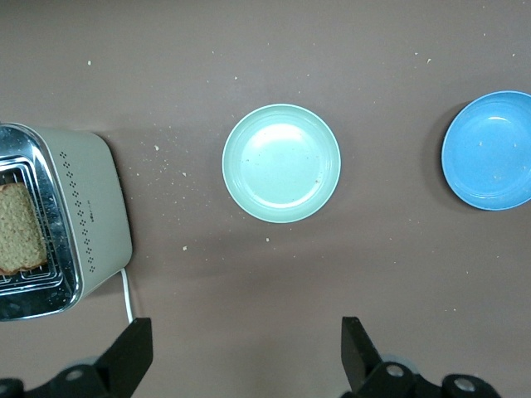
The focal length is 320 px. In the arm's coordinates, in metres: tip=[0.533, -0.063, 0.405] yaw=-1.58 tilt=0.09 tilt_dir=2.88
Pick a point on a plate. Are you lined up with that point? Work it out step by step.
Plate: at (280, 162)
Where the gripper would land: (267, 196)
Error right in the picture ≈ 0.023 m
Error up in the picture ≈ 0.060 m
Picture right, in the arm's axes = (cos(yaw), sin(yaw)) = (cos(-1.58), sin(-1.58)) = (-0.009, -1.000)
Picture up, in the arm's axes = (-sin(yaw), cos(yaw)) = (1.000, -0.009)
Move = error right × picture right + error up × picture up = 0.023 × (-0.009, -1.000) + 0.060 × (1.000, -0.009) = (0.060, -0.024) m
Target = tip + move = (0.533, -0.063) + (0.060, -0.024) = (0.593, -0.087) m
Length of the move = √(0.060² + (-0.024)²) = 0.065 m
Lined up (within 0.02 m)? 0.065 ≥ 0.02, so no
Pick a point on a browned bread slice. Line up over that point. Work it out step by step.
Browned bread slice: at (22, 248)
Where the gripper would land: (267, 196)
Error right in the picture ≈ -0.303 m
Error up in the picture ≈ -0.032 m
Picture right, in the arm's axes = (cos(yaw), sin(yaw)) = (cos(-1.58), sin(-1.58)) = (-0.009, -1.000)
Picture up, in the arm's axes = (-sin(yaw), cos(yaw)) = (1.000, -0.009)
Move = error right × picture right + error up × picture up = -0.303 × (-0.009, -1.000) + (-0.032) × (1.000, -0.009) = (-0.029, 0.303) m
Target = tip + move = (0.533, -0.063) + (-0.029, 0.303) = (0.504, 0.240) m
Length of the move = √((-0.029)² + 0.303²) = 0.304 m
Already lined up (within 0.02 m)? 0.304 ≥ 0.02, so no
